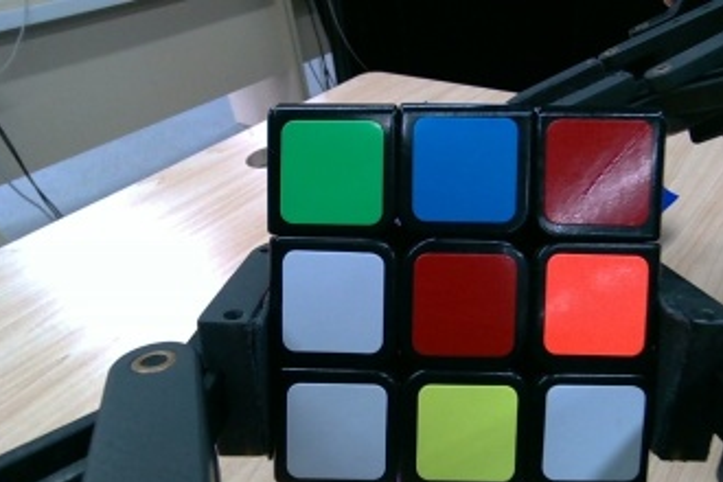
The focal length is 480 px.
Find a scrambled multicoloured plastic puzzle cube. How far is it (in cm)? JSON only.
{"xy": [463, 215], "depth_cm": 7.5}
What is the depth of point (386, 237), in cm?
7.7
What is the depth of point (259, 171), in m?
0.461
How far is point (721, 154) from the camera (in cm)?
39.4
